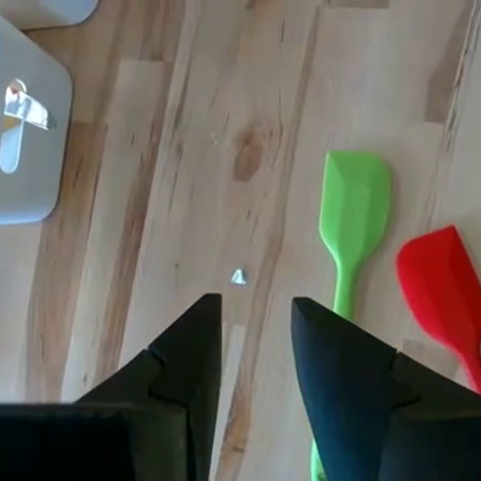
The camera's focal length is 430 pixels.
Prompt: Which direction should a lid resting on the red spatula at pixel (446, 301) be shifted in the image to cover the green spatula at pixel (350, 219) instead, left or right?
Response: left

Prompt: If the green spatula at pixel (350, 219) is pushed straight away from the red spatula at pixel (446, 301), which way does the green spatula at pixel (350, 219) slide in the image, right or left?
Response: left

